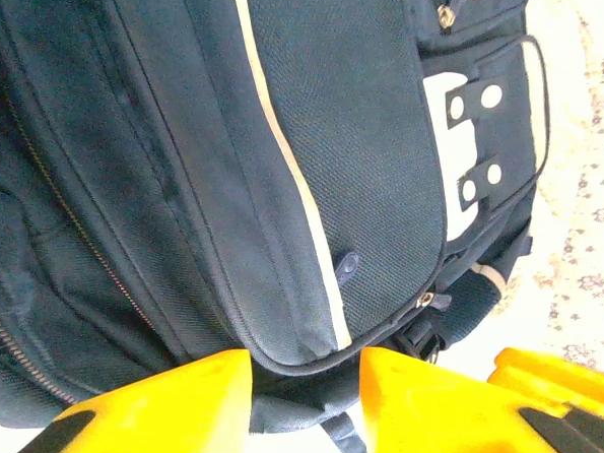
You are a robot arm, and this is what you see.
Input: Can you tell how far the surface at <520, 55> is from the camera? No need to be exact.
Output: About 0.32 m.
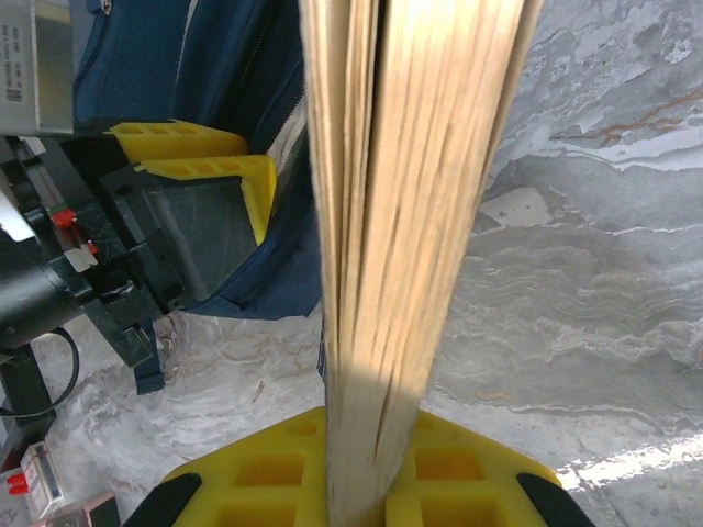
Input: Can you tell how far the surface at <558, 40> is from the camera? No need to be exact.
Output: About 0.20 m.
